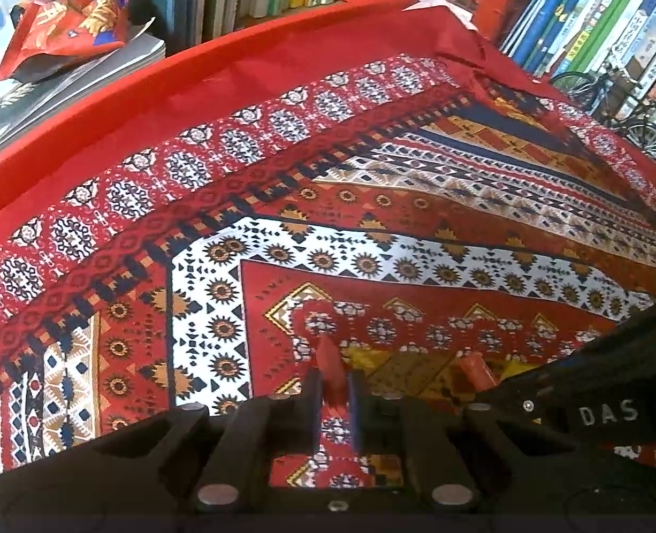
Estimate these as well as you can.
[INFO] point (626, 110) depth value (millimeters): 338
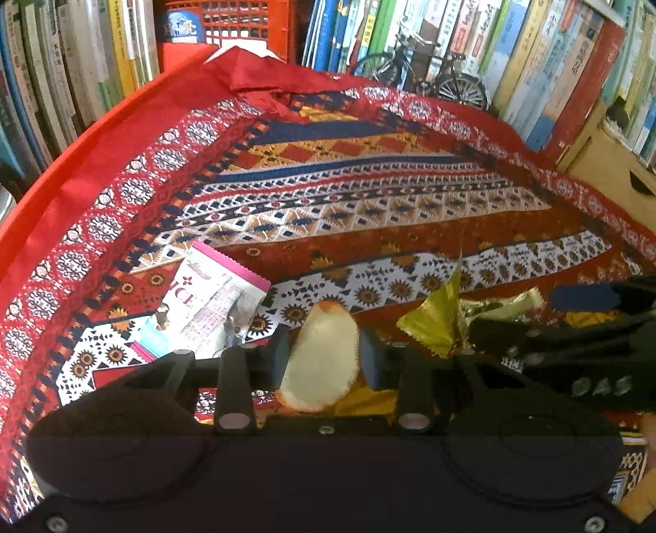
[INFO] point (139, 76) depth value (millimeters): 314
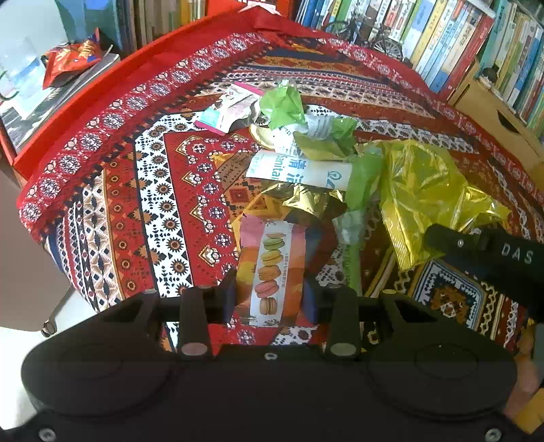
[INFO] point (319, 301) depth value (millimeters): 98
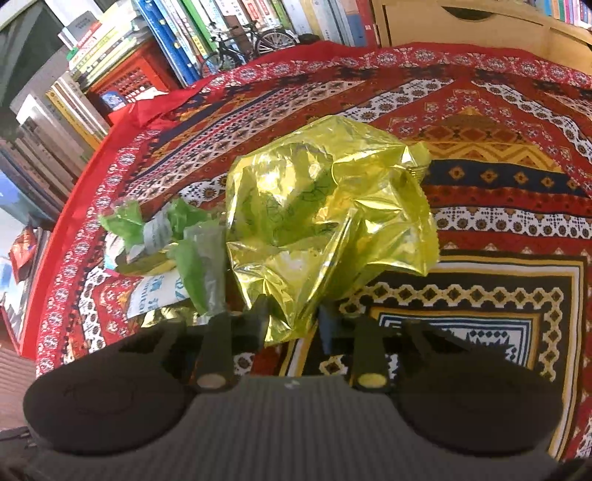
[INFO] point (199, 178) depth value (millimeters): 301
